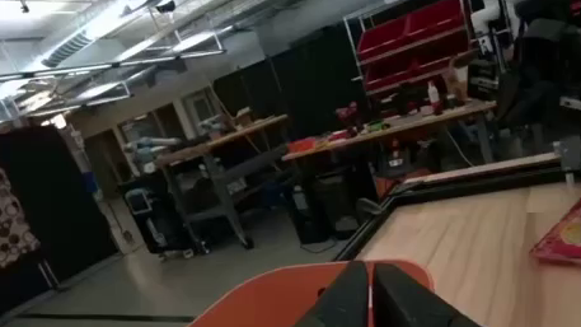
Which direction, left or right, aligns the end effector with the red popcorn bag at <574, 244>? right
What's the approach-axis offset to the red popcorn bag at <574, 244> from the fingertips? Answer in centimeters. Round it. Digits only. 32
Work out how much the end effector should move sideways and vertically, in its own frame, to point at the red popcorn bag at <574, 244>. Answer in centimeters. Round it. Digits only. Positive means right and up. (25, -14)
